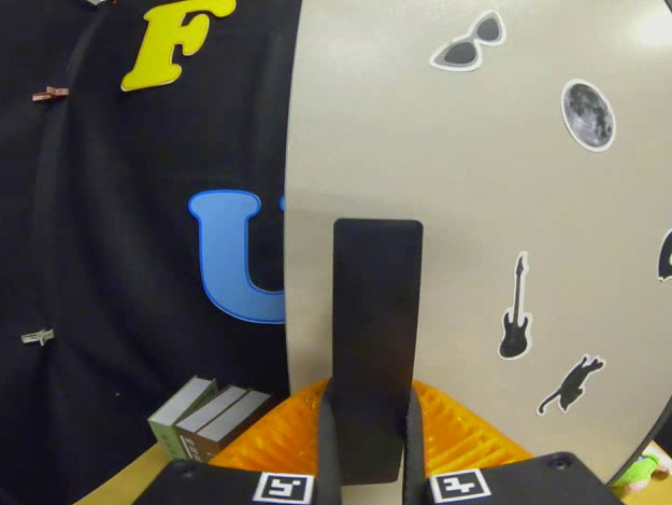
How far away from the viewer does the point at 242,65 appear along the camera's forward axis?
520 mm

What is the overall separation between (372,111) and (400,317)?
0.291 feet

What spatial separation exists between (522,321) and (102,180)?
0.660 meters

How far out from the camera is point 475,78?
0.408 feet

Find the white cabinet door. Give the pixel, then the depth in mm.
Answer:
[492,186], 132 mm

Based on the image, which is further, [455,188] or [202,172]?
[202,172]

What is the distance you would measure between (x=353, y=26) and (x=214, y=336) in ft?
1.662

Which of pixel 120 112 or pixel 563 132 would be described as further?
pixel 120 112

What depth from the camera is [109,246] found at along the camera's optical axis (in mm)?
517

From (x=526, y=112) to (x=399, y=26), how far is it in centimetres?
7.1

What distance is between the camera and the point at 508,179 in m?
0.131

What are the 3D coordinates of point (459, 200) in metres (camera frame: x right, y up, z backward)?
(0.049, 0.023, -0.133)

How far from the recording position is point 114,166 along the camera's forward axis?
1.737ft

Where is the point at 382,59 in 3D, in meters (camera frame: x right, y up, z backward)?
(0.017, 0.090, -0.123)

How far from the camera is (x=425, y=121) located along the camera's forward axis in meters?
0.128

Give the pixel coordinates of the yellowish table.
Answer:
[109,500]

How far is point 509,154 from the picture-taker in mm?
129

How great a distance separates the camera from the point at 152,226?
1.731 ft
